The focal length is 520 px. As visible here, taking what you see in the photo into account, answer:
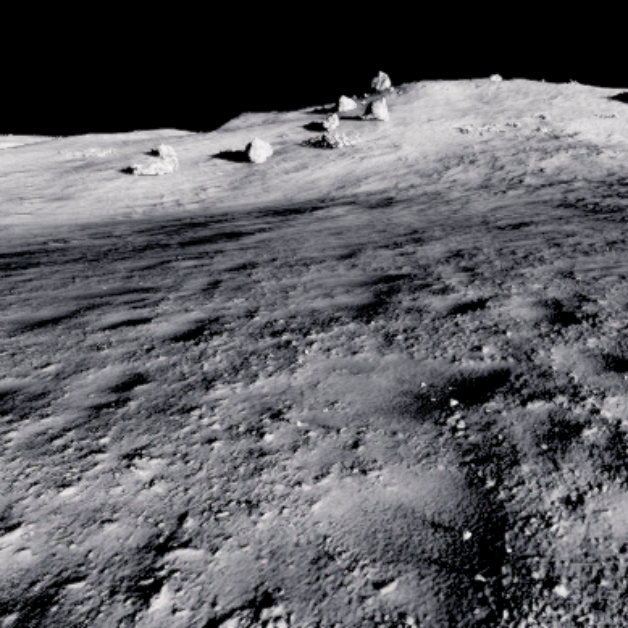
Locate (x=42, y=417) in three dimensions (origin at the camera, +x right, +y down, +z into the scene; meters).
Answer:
(-2.05, 0.75, 3.95)

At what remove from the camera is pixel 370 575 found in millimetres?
2468

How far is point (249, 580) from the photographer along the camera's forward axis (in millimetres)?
2463

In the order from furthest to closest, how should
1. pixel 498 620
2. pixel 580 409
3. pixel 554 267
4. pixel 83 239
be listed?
pixel 83 239 → pixel 554 267 → pixel 580 409 → pixel 498 620

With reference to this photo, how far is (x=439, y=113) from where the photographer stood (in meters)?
58.9

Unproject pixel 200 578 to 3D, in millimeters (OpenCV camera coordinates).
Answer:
(-514, 1169, 2480)

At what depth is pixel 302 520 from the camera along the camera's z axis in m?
2.81

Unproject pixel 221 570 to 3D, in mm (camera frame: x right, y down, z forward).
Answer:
(-427, 1152, 2520)

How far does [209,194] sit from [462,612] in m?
36.7

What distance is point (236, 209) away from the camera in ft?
96.5

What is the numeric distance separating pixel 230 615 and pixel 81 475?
4.72ft

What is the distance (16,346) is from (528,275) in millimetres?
6908

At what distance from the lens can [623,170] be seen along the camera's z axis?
2989 centimetres

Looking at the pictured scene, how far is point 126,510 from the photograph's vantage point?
2921 mm

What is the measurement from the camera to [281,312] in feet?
21.4

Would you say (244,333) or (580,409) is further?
(244,333)

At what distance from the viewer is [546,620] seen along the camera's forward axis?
2233 millimetres

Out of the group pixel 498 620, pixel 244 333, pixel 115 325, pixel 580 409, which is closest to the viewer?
pixel 498 620

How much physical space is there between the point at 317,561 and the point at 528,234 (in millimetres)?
10960

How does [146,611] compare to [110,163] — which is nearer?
[146,611]

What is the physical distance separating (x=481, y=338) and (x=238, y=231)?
12.5 m

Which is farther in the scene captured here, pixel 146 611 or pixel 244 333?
pixel 244 333

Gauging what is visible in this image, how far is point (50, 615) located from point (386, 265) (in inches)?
300
